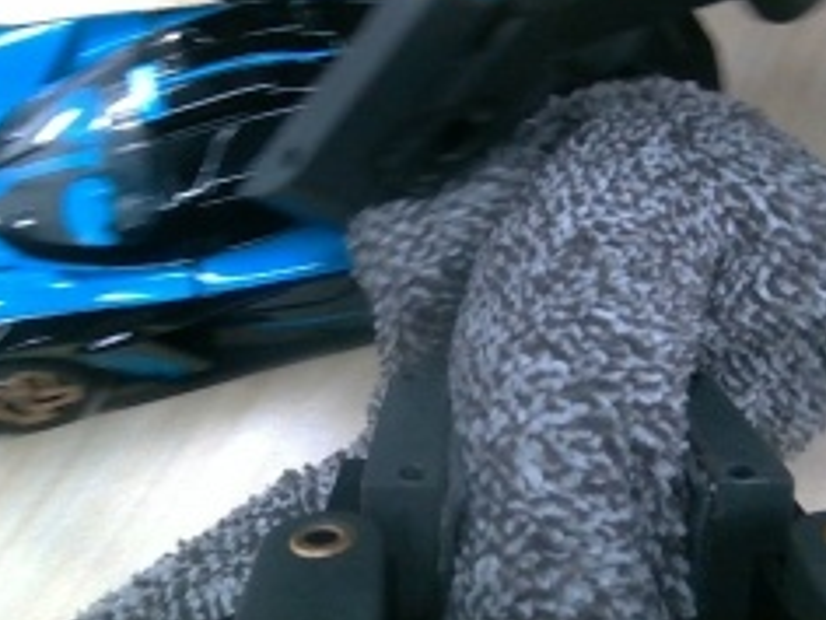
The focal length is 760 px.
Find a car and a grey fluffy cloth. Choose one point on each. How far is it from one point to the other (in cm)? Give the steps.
Car: at (43, 274), depth ~ 11.0 cm
Grey fluffy cloth: at (649, 250), depth ~ 8.2 cm
Offset in the image plane ~ 8.2 cm
Depth offset = 11.0 - 8.2 = 2.8 cm
Distance = sqrt(offset in the image plane**2 + depth offset**2) = sqrt(8.2**2 + 2.8**2) = 8.7 cm
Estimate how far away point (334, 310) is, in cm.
12.1
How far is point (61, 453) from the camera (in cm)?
12.4
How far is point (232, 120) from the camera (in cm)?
11.1
